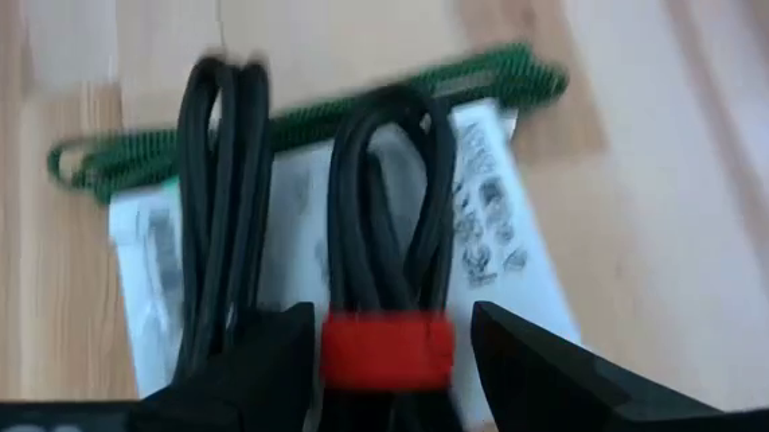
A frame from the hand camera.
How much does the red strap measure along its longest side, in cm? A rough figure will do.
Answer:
3 cm.
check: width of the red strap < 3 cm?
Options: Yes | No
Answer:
Yes
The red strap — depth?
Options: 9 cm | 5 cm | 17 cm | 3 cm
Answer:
9 cm
